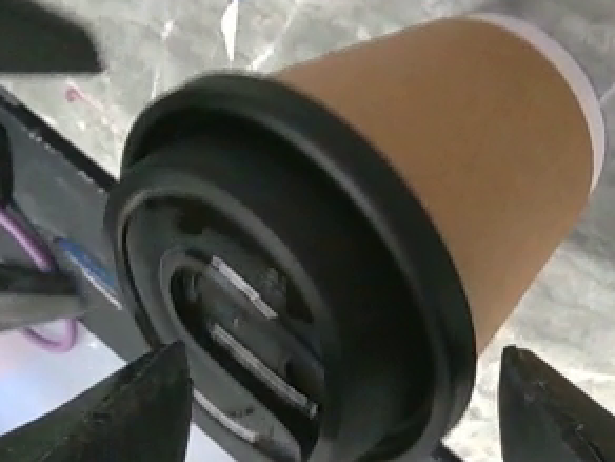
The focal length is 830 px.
The spot at pixel (152, 328) sits 182 millimeters from the camera.
Seen from the camera, the spot at pixel (498, 112) lies at a depth of 170 millimeters.
Measured in 3D, the distance from the spot at pixel (565, 214) to the spot at pixel (603, 387) is 83 millimeters.
By my estimate, the spot at pixel (192, 300) is 167 millimeters from the camera.
